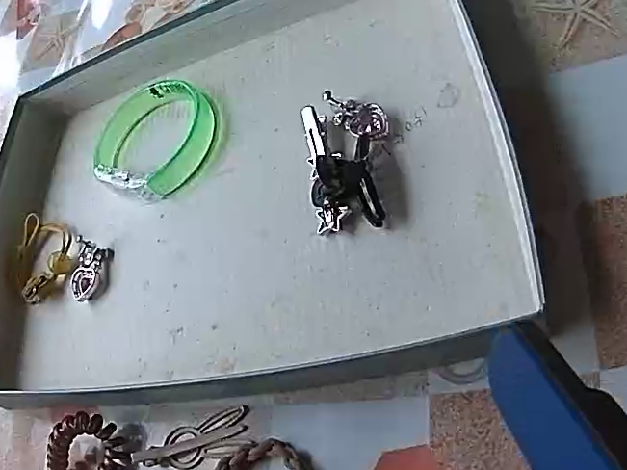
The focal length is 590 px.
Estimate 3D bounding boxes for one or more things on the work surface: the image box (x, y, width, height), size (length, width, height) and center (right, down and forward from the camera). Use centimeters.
- metal hair clip: [301, 91, 86, 144]; [6.6, 3.5, 2.4]; [1.4, -3.3, 26.0] cm

